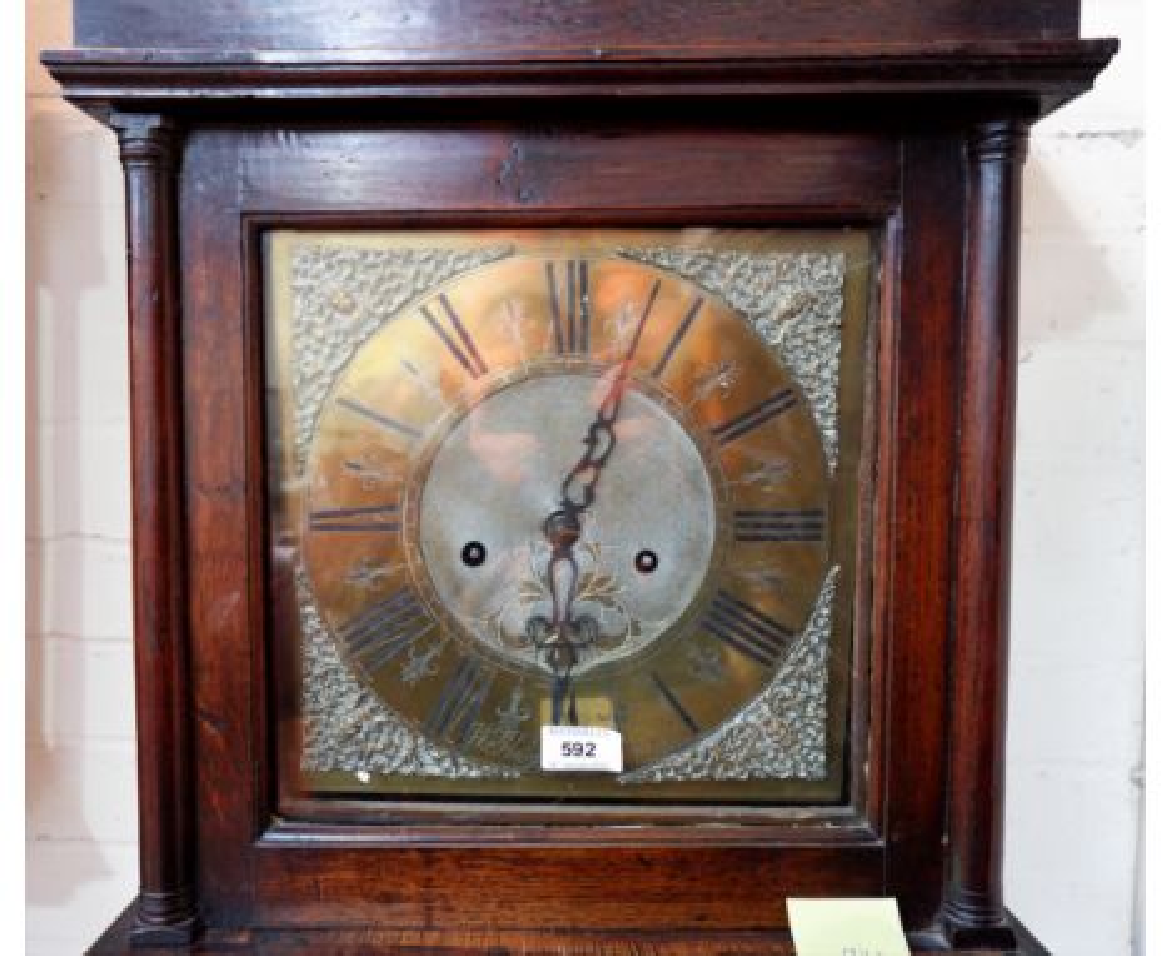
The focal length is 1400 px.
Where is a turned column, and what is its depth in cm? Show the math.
Position in the image: (156, 534)
Edge pixels: (148, 113), (171, 939)
Apparent span = √((171 - 148)² + (939 - 113)²) = 826 px
Physical span ≈ 41.2 cm
Depth = focal length · physical span / apparent span = 1400 · 41.2 / 826 = 69.8 cm
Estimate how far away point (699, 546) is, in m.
0.72
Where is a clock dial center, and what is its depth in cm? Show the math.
Position in the image: (534, 524)
Edge pixels: (419, 504), (714, 529)
Apparent span = √((714 - 419)² + (529 - 504)²) = 296 px
Physical span ≈ 15.2 cm
Depth = focal length · physical span / apparent span = 1400 · 15.2 / 296 = 71.9 cm
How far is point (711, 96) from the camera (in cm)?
67.6
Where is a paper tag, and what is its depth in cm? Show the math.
Position in the image: (581, 749)
Edge pixels: (541, 744), (621, 752)
Apparent span = √((621 - 541)² + (752 - 744)²) = 80 px
Physical span ≈ 4.2 cm
Depth = focal length · physical span / apparent span = 1400 · 4.2 / 80 = 73.5 cm
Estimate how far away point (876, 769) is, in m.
0.71
